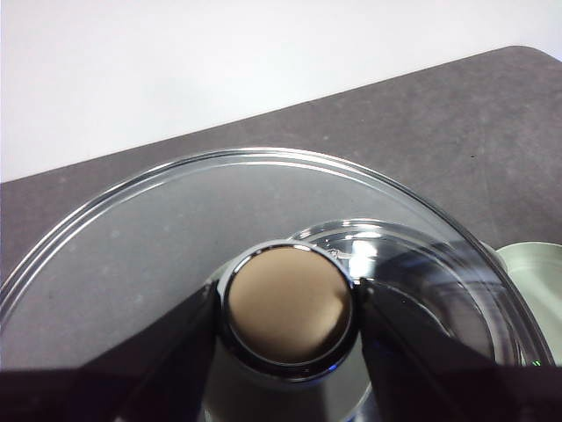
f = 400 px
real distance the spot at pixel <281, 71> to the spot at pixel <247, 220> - 63.0 centimetres
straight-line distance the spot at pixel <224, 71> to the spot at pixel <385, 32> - 33.1 centimetres
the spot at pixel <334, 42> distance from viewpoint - 76.7 centimetres
